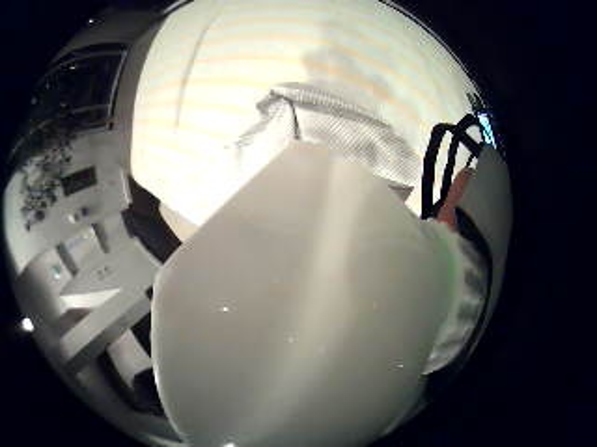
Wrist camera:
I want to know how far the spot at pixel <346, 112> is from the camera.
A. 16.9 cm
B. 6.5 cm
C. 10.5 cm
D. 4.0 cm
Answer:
A. 16.9 cm
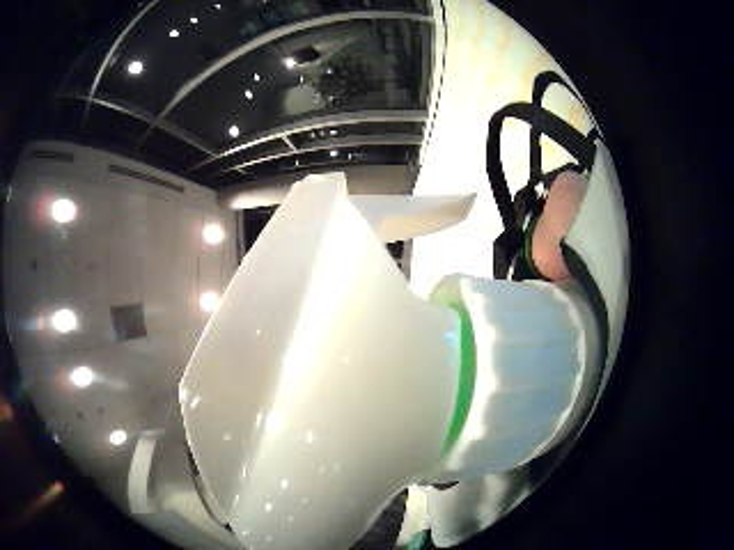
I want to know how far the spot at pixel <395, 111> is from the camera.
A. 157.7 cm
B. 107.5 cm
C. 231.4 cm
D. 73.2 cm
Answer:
A. 157.7 cm
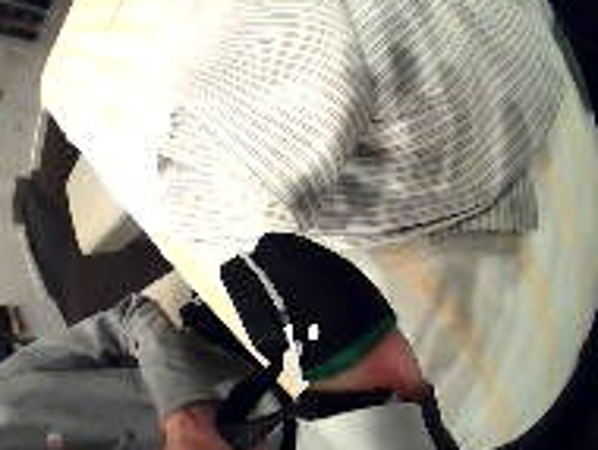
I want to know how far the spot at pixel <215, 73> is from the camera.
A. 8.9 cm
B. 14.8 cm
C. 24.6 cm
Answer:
B. 14.8 cm
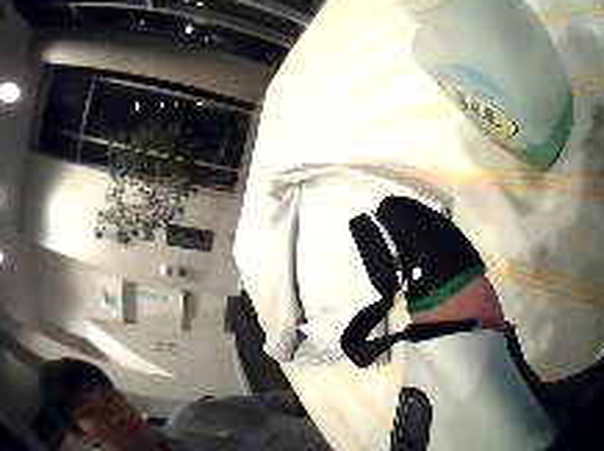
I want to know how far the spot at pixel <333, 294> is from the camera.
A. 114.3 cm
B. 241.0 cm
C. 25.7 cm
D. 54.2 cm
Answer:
C. 25.7 cm
